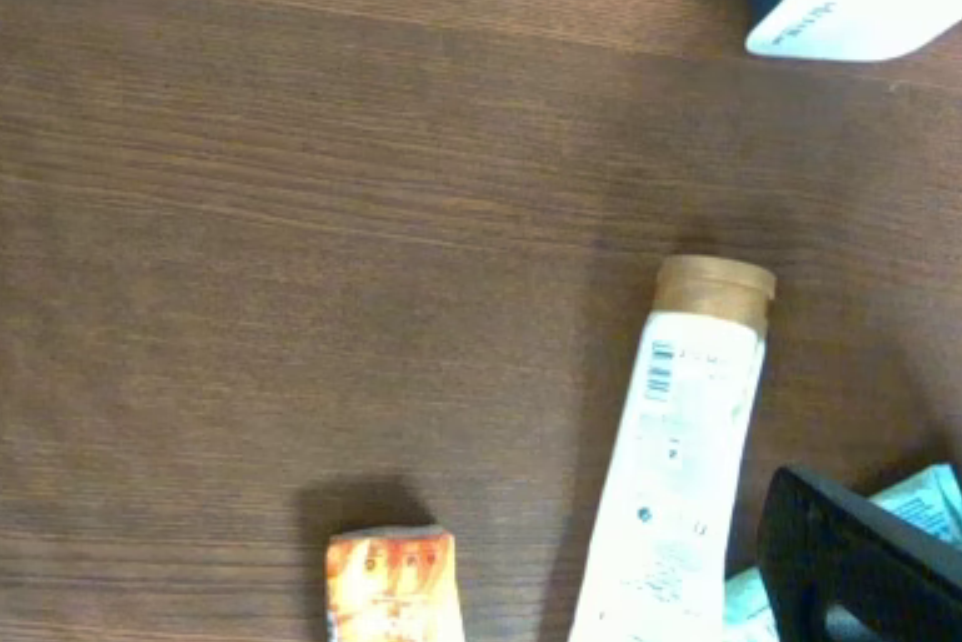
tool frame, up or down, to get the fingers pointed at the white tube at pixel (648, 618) In the gripper's own frame, pointing straight at the white tube at pixel (648, 618) requires the gripper to move down.
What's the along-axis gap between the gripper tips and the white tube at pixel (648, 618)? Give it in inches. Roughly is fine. Approx. 6 inches.
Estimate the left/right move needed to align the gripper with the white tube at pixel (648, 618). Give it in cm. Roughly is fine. 12 centimeters to the right to line up with the white tube at pixel (648, 618).
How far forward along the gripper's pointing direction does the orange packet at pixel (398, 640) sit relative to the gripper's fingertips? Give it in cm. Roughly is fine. 15 centimeters from the fingertips.
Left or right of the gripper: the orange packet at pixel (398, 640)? Right, no doubt.
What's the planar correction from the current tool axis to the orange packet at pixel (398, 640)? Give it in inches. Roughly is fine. The alignment correction needed for the orange packet at pixel (398, 640) in the end effector's frame is 1 inch to the right and 9 inches down.
